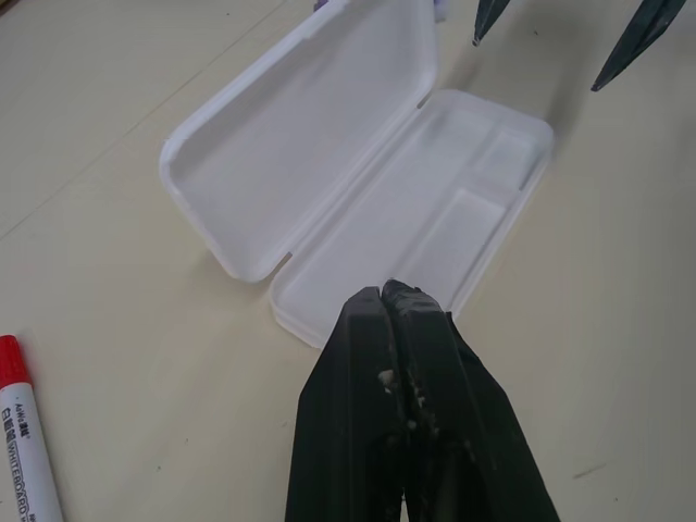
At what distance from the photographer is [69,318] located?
0.249 meters

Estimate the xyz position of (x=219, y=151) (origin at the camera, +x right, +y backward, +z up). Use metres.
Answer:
(-0.053, -0.179, 0.046)

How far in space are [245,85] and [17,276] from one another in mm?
204

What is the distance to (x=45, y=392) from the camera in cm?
22.9

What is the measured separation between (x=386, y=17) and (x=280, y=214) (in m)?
0.125

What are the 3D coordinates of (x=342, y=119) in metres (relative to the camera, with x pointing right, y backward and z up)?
(-0.003, -0.241, 0.080)

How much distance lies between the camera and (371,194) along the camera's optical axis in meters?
0.275

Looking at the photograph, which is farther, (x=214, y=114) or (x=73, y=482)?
(x=73, y=482)

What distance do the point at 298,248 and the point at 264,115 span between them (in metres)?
0.082

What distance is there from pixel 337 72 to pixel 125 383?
19.7 cm

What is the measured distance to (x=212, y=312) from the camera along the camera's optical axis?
242 millimetres

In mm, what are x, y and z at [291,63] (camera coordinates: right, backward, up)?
(-25, -191, 88)

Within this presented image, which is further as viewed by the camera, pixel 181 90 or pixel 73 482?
pixel 181 90

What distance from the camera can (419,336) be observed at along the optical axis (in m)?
0.071

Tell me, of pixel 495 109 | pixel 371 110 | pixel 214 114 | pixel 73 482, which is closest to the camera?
pixel 214 114

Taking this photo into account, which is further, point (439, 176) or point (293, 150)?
point (439, 176)

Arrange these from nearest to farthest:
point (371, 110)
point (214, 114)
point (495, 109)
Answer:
point (214, 114) < point (371, 110) < point (495, 109)

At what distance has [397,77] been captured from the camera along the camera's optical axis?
271 mm

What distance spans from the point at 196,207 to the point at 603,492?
0.219m

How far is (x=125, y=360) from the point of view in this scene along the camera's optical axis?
0.234m

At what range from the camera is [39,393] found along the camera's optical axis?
229 millimetres

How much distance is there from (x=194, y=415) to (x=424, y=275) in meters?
0.142

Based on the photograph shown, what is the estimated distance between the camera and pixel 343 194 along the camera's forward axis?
26.8cm
